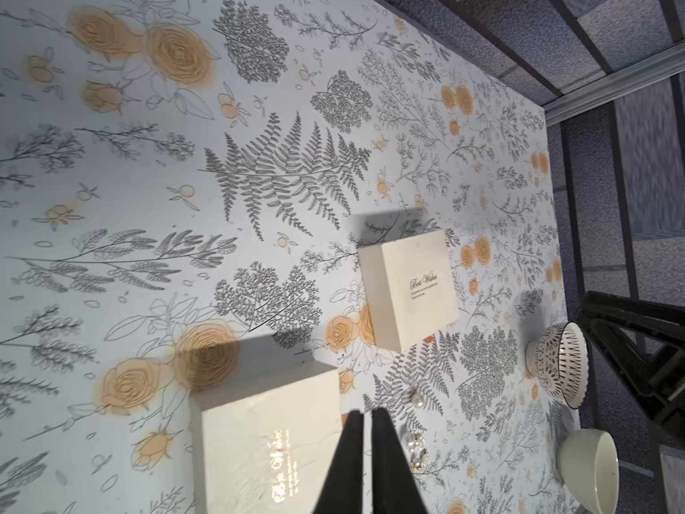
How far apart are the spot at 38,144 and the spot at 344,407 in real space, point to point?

26.2cm

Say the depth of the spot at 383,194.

31.7cm

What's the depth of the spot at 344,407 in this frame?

26.8cm

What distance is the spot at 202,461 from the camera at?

17.9cm

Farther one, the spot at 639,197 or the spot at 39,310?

the spot at 639,197

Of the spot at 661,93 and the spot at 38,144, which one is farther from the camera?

the spot at 661,93

